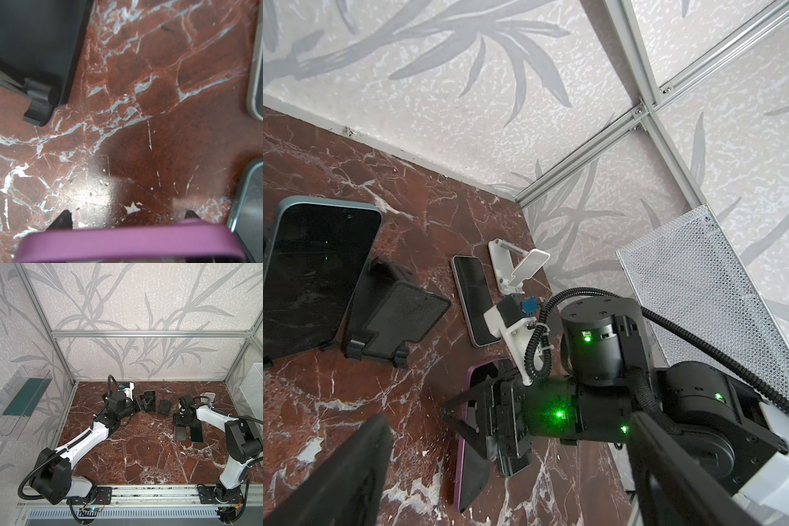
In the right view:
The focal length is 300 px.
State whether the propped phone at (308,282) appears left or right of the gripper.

left

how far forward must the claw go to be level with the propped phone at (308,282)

5.4 inches more.

